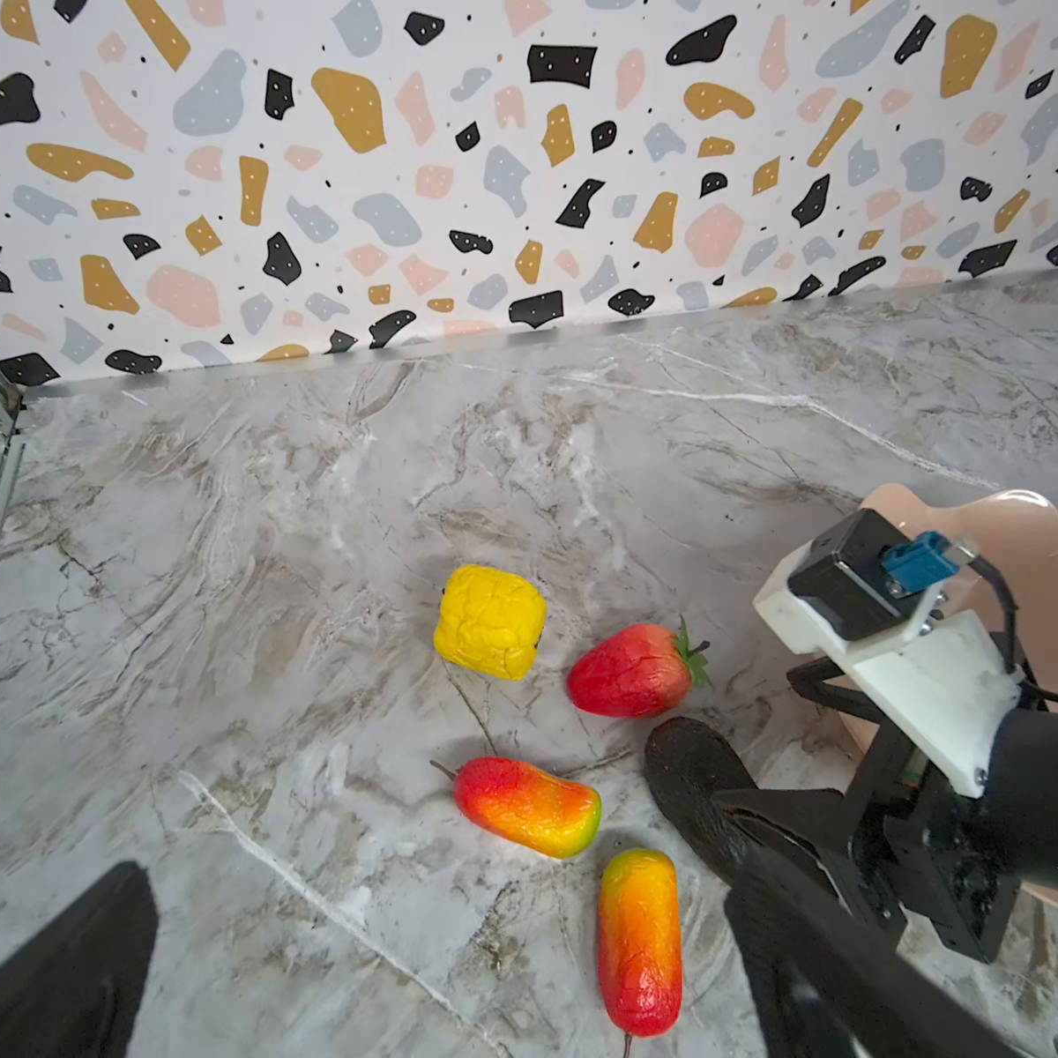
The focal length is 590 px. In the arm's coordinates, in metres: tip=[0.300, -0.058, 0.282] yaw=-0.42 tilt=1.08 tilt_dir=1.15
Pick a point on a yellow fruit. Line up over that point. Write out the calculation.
Yellow fruit: pixel (490, 629)
Spot straight below the gripper: (440, 972)
Error right in the image ≈ 0.032 m
Error up in the image ≈ 0.159 m
Image right, in the arm's axes = (cos(yaw), sin(yaw)) = (cos(-0.42), sin(-0.42)) = (0.913, -0.408)
Image up, in the arm's axes = (-sin(yaw), cos(yaw)) = (0.408, 0.913)
Move = error right × image right + error up × image up = 0.032 × (0.913, -0.408) + 0.159 × (0.408, 0.913) = (0.094, 0.132) m
Goal = tip + move = (0.300, -0.058) + (0.094, 0.132) = (0.394, 0.074) m
Length of the move = √(0.094² + 0.132²) = 0.162 m
Lined up before moving (within 0.02 m)? 0.162 ≥ 0.02, so no
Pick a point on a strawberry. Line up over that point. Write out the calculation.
Strawberry: pixel (637, 674)
Spot straight below the gripper: (440, 972)
Error right in the image ≈ 0.121 m
Error up in the image ≈ 0.138 m
Image right, in the arm's axes = (cos(yaw), sin(yaw)) = (cos(-0.42), sin(-0.42)) = (0.913, -0.408)
Image up, in the arm's axes = (-sin(yaw), cos(yaw)) = (0.408, 0.913)
Move = error right × image right + error up × image up = 0.121 × (0.913, -0.408) + 0.138 × (0.408, 0.913) = (0.167, 0.077) m
Goal = tip + move = (0.300, -0.058) + (0.167, 0.077) = (0.467, 0.019) m
Length of the move = √(0.167² + 0.077²) = 0.184 m
Lined up before moving (within 0.02 m)? 0.184 ≥ 0.02, so no
